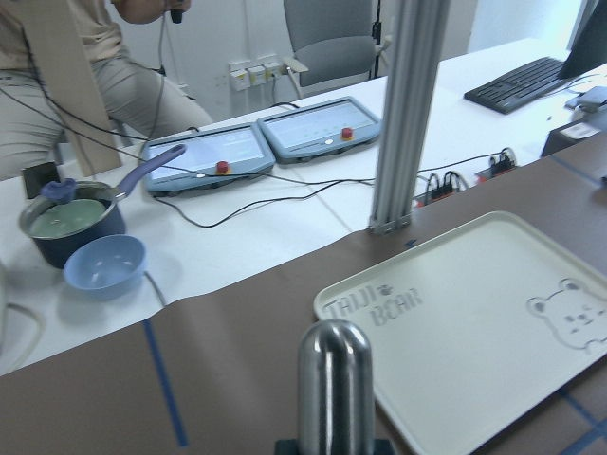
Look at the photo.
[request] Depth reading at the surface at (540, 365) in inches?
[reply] about 20.9 inches
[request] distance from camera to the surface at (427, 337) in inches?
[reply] about 22.3 inches
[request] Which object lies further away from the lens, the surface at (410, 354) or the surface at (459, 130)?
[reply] the surface at (459, 130)
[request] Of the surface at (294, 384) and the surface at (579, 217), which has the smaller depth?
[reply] the surface at (294, 384)
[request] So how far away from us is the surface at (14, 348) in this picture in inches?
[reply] about 26.7 inches
